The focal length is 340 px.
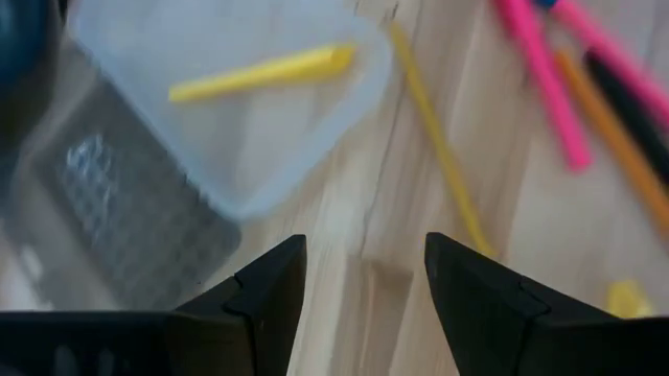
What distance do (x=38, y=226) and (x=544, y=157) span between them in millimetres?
359

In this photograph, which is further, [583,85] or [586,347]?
[583,85]

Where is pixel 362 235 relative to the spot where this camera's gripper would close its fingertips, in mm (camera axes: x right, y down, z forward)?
(5, 7, 95)

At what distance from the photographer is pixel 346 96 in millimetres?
217

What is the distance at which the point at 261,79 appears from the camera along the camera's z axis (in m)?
0.226

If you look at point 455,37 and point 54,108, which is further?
point 54,108

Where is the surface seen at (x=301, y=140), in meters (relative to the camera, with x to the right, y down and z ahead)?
(-0.023, -0.033, 0.221)

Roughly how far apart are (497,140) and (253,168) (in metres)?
0.151

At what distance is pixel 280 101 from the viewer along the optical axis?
22.9 cm

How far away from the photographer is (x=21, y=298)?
11.00 inches

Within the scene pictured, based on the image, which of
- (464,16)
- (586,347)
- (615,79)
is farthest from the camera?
(464,16)

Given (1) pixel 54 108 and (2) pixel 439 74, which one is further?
(1) pixel 54 108

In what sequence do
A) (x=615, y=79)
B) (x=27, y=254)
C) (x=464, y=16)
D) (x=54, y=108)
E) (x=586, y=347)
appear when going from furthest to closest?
1. (x=54, y=108)
2. (x=27, y=254)
3. (x=464, y=16)
4. (x=615, y=79)
5. (x=586, y=347)

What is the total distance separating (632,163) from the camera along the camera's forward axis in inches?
6.49

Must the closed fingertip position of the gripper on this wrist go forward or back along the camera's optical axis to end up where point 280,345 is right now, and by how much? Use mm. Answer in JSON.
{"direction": "back", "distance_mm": 33}

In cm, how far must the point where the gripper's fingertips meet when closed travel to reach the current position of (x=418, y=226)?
9.4

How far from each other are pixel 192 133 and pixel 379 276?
16.4cm

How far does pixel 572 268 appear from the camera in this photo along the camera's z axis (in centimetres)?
17.2

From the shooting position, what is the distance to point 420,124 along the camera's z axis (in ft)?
0.666

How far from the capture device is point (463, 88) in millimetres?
199

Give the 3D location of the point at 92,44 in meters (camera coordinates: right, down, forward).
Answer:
(-0.180, -0.109, 0.247)

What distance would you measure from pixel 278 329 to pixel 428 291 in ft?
0.442

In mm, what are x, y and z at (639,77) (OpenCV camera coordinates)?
(154, -58, 171)

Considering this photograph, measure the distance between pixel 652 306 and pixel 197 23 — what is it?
33.2 cm

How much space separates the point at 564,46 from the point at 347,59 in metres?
0.123

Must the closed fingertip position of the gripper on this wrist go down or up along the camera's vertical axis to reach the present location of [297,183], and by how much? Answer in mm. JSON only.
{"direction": "up", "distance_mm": 25}

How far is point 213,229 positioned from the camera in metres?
0.229
